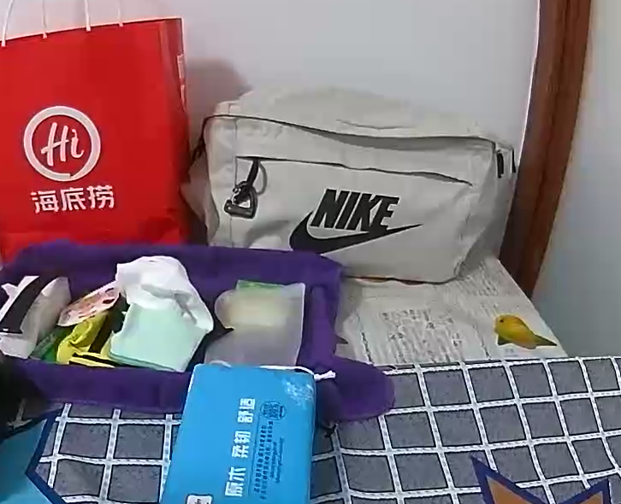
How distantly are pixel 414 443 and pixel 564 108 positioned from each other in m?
0.552

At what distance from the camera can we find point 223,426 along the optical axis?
1.031ft

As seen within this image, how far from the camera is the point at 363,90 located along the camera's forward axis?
0.687 m

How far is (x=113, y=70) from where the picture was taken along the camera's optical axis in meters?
0.477

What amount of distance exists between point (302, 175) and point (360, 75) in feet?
0.701

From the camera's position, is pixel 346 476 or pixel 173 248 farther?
pixel 173 248

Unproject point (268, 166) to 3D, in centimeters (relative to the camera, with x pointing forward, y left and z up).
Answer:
(55.7, 4.2, 9.2)

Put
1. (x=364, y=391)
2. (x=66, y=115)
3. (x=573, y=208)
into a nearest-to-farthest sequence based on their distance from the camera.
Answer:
(x=364, y=391)
(x=66, y=115)
(x=573, y=208)

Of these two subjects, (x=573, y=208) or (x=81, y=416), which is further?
(x=573, y=208)

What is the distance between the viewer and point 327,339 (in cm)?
43.5

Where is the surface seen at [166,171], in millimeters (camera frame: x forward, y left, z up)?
(535, 146, 88)

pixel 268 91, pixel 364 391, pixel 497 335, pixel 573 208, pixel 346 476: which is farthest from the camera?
pixel 573 208

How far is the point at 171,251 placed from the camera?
1.826 ft

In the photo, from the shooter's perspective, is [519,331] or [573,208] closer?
[519,331]

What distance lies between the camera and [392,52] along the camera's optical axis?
670 millimetres

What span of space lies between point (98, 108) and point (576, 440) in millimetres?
547

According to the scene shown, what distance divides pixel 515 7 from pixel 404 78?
0.210m

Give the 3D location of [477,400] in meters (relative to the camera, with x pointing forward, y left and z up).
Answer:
(0.428, -0.148, -0.119)

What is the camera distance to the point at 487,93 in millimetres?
717

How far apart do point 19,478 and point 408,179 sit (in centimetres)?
48.1

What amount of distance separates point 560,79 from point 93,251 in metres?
0.665

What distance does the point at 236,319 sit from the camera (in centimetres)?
46.0

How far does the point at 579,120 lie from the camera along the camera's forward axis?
677mm
